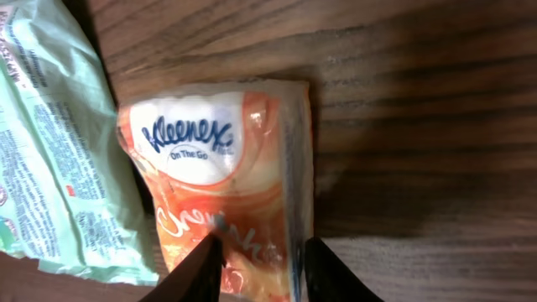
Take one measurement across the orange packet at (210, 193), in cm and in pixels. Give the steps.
Physical size ≈ 5.2 cm
Edge pixels: (152, 196), (312, 188)
Apparent size = √((312 - 152)² + (196 - 188)²) = 160 px
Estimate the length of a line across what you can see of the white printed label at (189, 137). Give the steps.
Physical size ≈ 2.5 cm
Edge pixels: (186, 97), (193, 184)
Apparent size = √((193 - 186)² + (184 - 97)²) = 87 px
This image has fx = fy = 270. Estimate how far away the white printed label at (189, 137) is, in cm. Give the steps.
Depth = focal length · physical size / apparent size = 270 · 2.5 / 87 = 7.8 cm
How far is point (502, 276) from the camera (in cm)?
8.3
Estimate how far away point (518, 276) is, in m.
0.081
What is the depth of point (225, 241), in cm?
8.3
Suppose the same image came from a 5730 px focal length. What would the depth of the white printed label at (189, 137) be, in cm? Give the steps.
Depth = focal length · physical size / apparent size = 5730 · 2.5 / 87 = 164.7 cm
